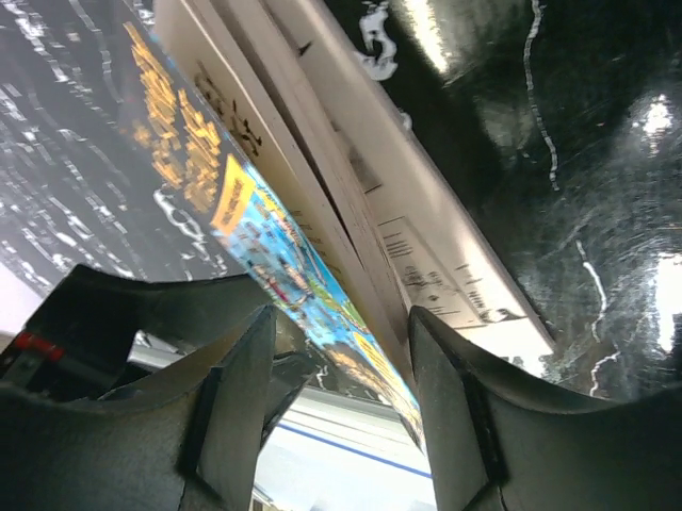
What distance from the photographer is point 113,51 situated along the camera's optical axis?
0.648 ft

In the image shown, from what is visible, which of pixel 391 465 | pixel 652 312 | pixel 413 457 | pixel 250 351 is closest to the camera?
pixel 250 351

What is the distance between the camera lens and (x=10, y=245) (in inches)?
21.16

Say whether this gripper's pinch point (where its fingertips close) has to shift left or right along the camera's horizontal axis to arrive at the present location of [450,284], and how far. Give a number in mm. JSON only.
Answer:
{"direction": "right", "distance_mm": 48}

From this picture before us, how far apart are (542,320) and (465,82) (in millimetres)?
105

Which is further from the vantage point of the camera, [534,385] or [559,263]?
[559,263]

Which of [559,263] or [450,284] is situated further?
[450,284]

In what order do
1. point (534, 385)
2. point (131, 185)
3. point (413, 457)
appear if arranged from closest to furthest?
1. point (534, 385)
2. point (131, 185)
3. point (413, 457)

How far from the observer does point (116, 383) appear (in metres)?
0.21

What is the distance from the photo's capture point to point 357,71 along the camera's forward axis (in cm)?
14.2

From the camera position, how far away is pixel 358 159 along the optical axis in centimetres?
15.9

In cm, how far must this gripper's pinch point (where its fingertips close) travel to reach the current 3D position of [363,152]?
6.1

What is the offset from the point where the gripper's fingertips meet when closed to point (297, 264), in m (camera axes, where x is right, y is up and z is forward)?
(-0.016, 0.018, 0.008)

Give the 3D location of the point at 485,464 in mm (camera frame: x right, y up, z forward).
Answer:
(24, -34, 70)

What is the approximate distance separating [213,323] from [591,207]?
0.21 m

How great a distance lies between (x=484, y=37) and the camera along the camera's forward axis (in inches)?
4.68

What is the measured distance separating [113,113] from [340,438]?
0.34 meters

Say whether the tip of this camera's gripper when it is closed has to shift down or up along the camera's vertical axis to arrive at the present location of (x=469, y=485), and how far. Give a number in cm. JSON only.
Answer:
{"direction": "down", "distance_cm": 2.4}

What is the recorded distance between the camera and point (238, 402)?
0.10 m

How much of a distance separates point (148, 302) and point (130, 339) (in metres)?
0.02

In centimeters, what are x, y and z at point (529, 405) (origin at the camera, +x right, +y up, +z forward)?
(2.7, -2.2, 6.2)

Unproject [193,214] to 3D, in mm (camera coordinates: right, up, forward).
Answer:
(-96, 29, 263)

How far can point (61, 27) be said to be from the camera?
0.667 feet

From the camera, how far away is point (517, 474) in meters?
0.06

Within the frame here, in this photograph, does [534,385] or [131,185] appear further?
[131,185]

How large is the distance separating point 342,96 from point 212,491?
0.12 m

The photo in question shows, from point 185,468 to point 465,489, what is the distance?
0.173 ft
